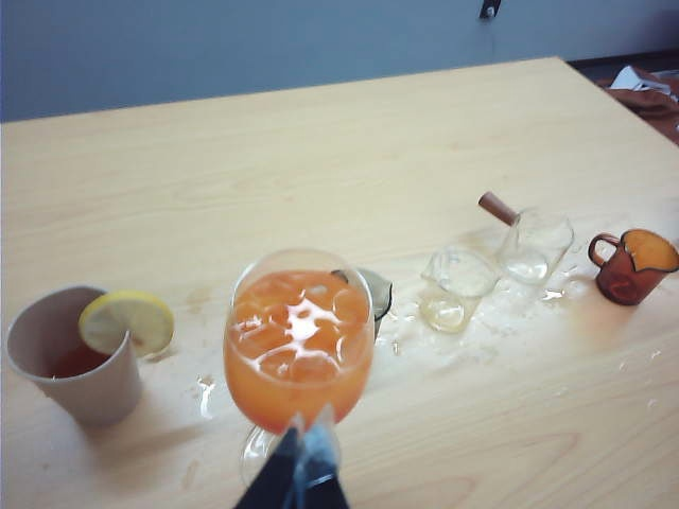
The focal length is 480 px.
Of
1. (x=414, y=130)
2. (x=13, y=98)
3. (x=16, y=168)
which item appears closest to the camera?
(x=16, y=168)

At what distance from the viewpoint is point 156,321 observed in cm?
32.6

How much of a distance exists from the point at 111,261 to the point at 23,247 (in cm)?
8.7

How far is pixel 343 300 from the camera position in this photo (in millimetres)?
246

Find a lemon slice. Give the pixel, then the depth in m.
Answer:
(126, 321), 0.320 m

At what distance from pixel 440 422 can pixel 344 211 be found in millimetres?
258

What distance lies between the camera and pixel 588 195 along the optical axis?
62.3 centimetres

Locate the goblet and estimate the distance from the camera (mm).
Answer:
(299, 339), 228 mm

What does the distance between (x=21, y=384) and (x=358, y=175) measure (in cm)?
40.3

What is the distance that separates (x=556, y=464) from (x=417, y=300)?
7.16 inches

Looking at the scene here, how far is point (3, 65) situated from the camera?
143.3 centimetres

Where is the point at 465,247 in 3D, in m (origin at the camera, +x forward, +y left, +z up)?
(0.538, -0.130, 0.009)

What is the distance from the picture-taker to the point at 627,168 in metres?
0.67

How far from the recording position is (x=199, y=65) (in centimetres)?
166.1

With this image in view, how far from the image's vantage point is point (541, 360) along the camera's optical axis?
1.474ft

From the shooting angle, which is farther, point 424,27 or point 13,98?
point 424,27

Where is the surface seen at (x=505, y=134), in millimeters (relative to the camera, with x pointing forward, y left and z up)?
(698, -227, 176)

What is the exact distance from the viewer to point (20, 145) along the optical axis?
1.869 feet

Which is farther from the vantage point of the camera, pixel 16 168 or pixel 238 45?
pixel 238 45
